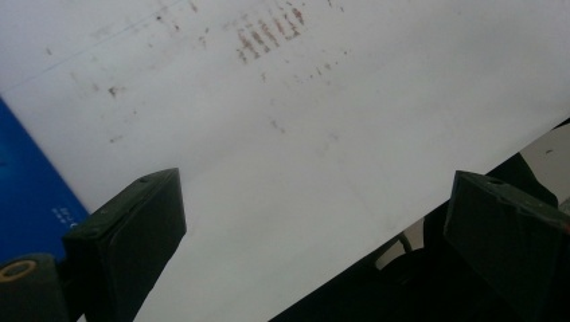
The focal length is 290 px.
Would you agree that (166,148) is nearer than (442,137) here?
Yes

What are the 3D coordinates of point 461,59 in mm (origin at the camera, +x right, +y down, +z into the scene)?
(185, -107, 304)

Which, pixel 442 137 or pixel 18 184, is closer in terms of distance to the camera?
pixel 18 184

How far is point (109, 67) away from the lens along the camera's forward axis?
0.250 meters

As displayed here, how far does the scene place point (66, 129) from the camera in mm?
247

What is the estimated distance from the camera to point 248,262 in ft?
0.920

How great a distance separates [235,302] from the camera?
28.1 centimetres

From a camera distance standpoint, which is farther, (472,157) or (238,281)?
(472,157)

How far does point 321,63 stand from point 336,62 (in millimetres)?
15

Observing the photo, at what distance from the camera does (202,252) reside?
273mm

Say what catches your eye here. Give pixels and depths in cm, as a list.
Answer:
- box (27, 195): 21.0 cm

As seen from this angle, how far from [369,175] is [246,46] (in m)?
0.173

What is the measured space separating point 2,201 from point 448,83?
396 mm

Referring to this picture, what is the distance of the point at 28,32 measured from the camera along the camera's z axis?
0.239m

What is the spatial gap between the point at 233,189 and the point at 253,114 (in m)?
0.073

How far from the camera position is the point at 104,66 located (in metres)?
0.249

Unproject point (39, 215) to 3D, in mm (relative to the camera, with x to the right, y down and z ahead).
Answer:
(-180, 39, 211)

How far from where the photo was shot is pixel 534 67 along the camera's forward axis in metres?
0.318
